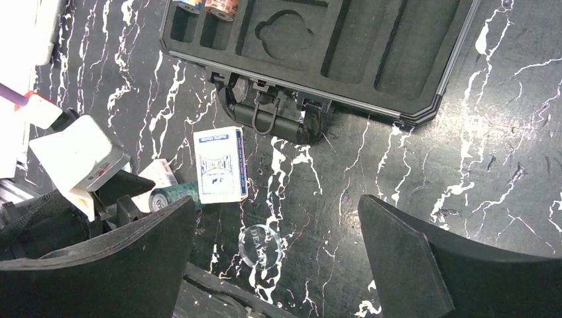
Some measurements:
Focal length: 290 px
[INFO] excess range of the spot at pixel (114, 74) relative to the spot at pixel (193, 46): 13.8 centimeters
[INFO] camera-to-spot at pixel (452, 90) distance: 27.4 centimeters
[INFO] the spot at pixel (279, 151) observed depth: 35.4 centimeters
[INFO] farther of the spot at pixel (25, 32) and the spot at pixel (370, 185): the spot at pixel (25, 32)
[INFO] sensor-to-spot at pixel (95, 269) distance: 6.8 centimeters
